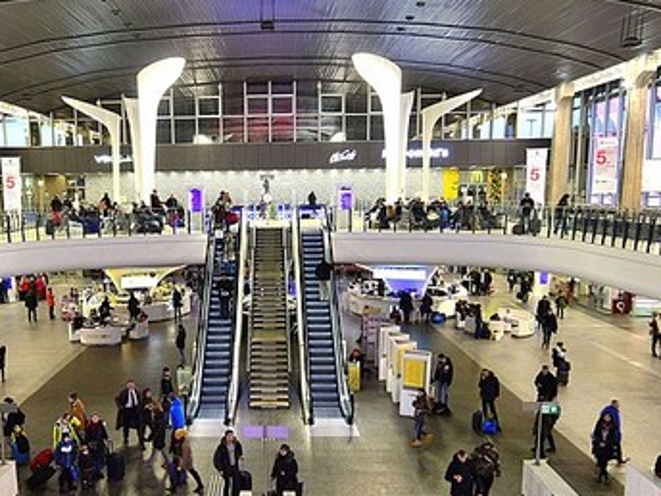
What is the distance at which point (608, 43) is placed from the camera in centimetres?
2530

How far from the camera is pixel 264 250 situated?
21.3 meters

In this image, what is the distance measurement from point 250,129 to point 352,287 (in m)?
12.0

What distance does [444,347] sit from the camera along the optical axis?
2223 centimetres

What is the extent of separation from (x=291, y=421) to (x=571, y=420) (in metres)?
5.89

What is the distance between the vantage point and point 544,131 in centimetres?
4240

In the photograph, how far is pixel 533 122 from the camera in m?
42.5

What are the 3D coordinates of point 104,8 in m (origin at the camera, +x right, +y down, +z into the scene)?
(-6.60, -6.88, 20.26)

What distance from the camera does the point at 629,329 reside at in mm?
26495

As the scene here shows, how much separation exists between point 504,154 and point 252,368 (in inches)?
954

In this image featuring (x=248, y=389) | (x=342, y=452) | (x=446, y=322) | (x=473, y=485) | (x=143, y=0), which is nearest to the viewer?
(x=473, y=485)

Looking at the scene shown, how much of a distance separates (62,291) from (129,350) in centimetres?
1487

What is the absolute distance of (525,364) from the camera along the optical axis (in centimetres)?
2049

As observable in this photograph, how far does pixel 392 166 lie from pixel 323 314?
1141 cm

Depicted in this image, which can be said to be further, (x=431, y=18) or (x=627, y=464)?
(x=431, y=18)

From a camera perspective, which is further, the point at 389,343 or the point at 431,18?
the point at 431,18

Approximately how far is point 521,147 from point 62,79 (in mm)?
22334

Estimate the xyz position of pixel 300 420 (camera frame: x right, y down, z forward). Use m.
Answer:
(-0.67, 3.63, 14.48)

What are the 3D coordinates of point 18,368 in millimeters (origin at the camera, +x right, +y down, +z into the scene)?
(-8971, 3443, 19004)

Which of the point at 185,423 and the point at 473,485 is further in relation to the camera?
the point at 185,423

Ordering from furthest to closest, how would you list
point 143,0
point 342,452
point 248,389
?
point 143,0, point 248,389, point 342,452

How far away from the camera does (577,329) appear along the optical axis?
26263mm

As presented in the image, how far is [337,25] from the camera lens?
2411 centimetres
